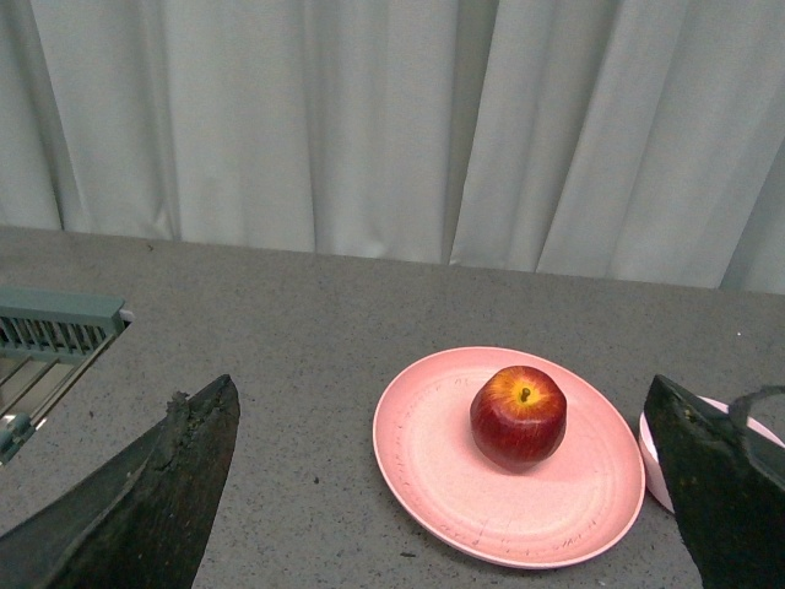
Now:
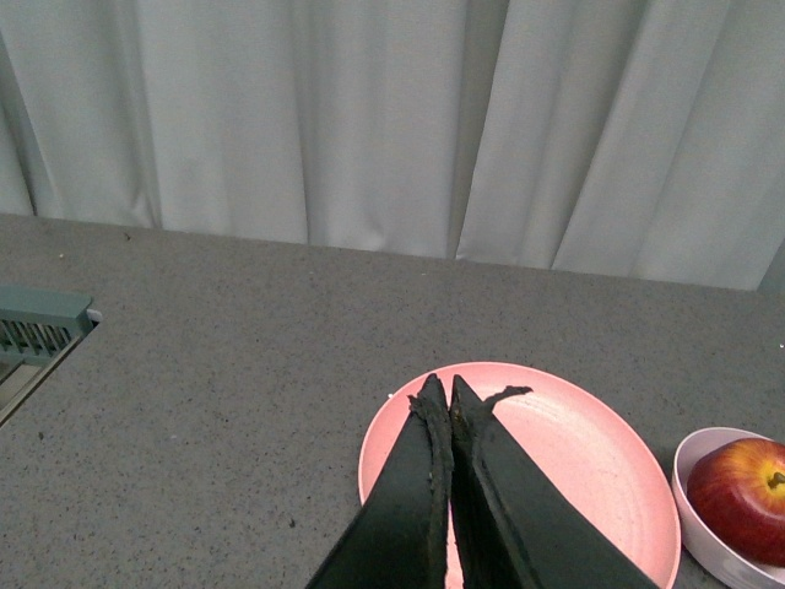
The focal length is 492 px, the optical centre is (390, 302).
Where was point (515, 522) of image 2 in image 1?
on the gripper
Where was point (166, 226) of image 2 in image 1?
[185, 238]
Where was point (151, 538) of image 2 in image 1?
hidden
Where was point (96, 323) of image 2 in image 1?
[128, 323]
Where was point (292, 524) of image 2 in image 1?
[316, 481]
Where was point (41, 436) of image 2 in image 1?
[91, 414]
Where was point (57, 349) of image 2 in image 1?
[90, 348]
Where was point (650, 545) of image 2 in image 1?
[621, 490]
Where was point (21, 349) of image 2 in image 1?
[57, 349]
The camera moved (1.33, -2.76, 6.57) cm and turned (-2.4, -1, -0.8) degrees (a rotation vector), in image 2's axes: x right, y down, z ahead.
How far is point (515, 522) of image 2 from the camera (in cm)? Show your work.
Same point in image 1: it moves with the camera, so can't triangulate
Estimated depth: about 6.3 cm
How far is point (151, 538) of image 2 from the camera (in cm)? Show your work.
Same point in image 1: hidden, so can't triangulate
Estimated depth: about 33.6 cm
